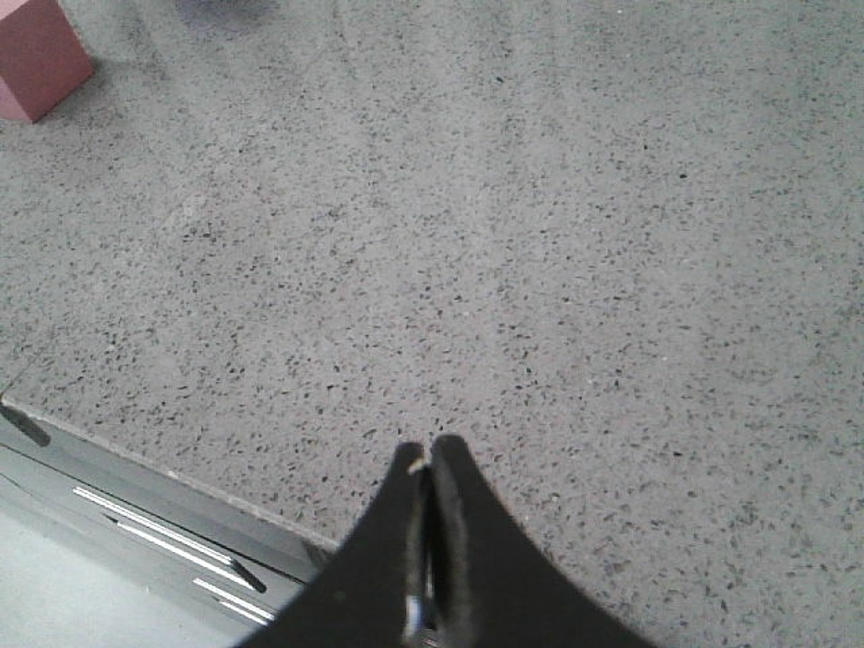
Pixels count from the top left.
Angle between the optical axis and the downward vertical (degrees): 39°
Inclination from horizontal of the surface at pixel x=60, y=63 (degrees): 89°
